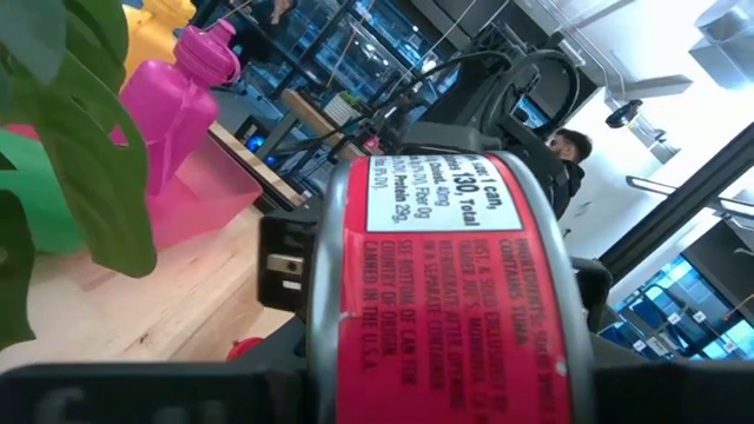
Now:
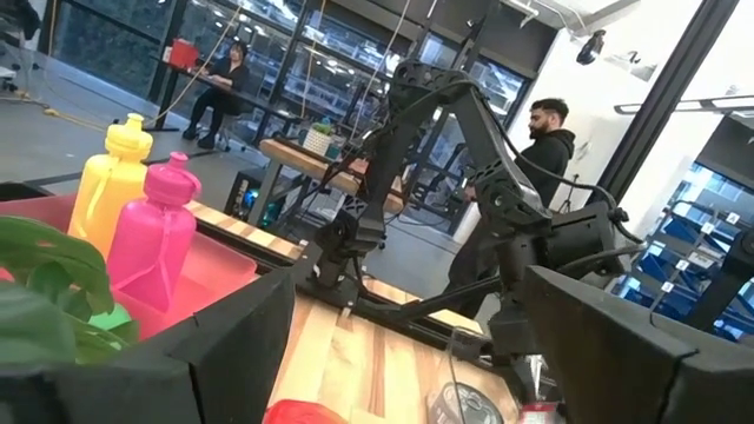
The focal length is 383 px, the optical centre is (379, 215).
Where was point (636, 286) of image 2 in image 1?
hidden
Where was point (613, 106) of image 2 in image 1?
[625, 176]
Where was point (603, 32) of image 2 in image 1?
[640, 103]
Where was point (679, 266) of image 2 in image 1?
[635, 346]
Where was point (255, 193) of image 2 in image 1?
[259, 141]
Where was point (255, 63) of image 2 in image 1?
[296, 20]
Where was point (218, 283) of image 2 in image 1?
[211, 198]
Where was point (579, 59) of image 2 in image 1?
[608, 120]
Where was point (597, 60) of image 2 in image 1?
[625, 127]
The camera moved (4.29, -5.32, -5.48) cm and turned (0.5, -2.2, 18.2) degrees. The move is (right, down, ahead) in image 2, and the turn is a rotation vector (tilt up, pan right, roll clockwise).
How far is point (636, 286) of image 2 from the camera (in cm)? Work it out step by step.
In image 1: hidden, so can't triangulate
Depth: about 396.8 cm
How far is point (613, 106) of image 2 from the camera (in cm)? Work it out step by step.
In image 1: (625, 176)
Lens distortion: small
With the camera's turn undone = (625, 176) rotated by (-0.5, 2.2, -18.2) degrees = (621, 99)
Parallax in x = 621 - 613 = 8 px, too small to triangulate
Depth: about 406.3 cm
